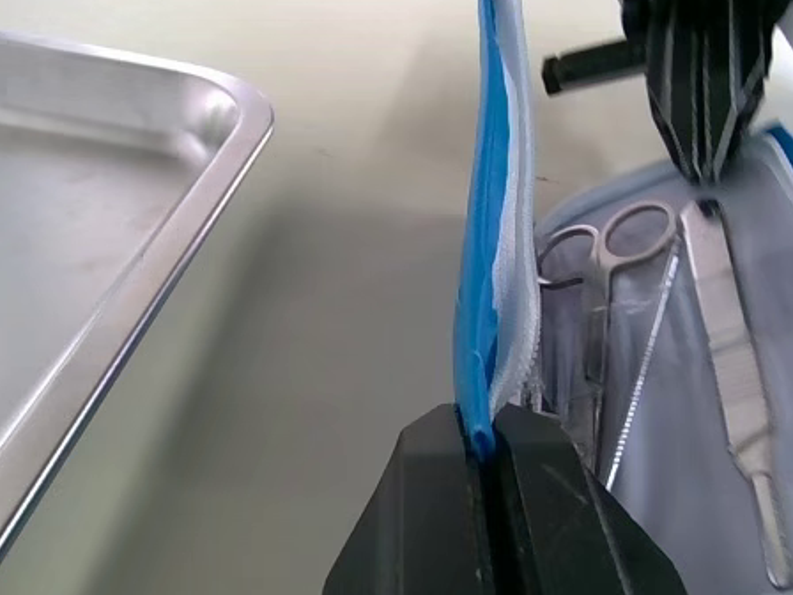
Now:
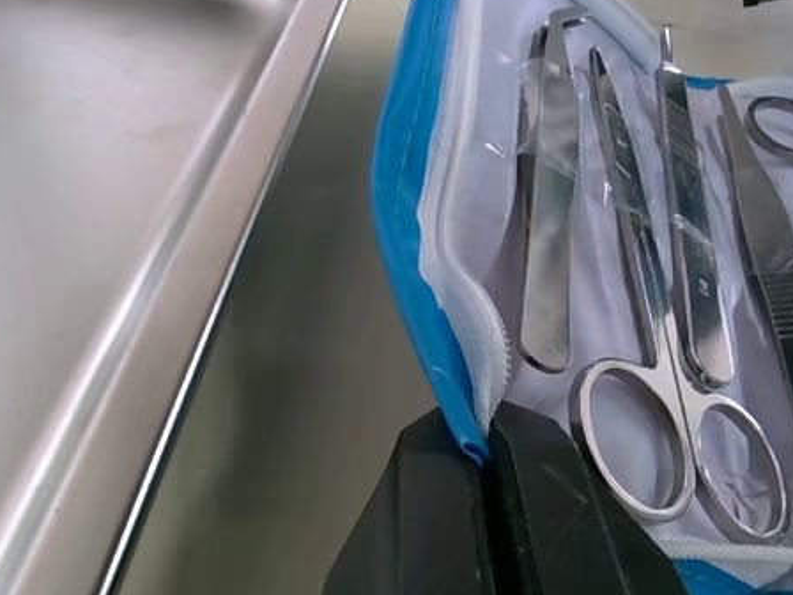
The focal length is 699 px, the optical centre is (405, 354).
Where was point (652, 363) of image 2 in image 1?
hidden
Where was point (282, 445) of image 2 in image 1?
[152, 518]
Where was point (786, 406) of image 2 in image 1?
hidden
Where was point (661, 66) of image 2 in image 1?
hidden
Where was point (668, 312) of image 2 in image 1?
hidden
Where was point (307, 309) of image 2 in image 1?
[193, 407]
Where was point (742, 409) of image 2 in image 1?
hidden
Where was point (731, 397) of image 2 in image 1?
hidden
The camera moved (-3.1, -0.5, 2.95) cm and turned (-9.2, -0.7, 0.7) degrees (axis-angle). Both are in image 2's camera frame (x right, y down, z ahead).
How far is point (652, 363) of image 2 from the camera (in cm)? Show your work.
Same point in image 1: hidden, so can't triangulate
Depth by eye: about 11.2 cm
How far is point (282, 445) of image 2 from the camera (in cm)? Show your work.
Same point in image 1: (152, 518)
Lens distortion: small
Corrected for the turn = (152, 518) rotated by (9.2, 0.7, -0.7) degrees = (169, 405)
Shift in x = 169 - 282 = -113 px
Pixels from centre = 169 - 405 = -236 px
Depth = (focal length * move right - pixels from centre * move ahead) / shift = (699 * (-3.1) - (-236) * 2.95) / (-113) = (-2166.9 - (-696.2)) / (-113) = -1470.7 / (-113) = 13.0 cm
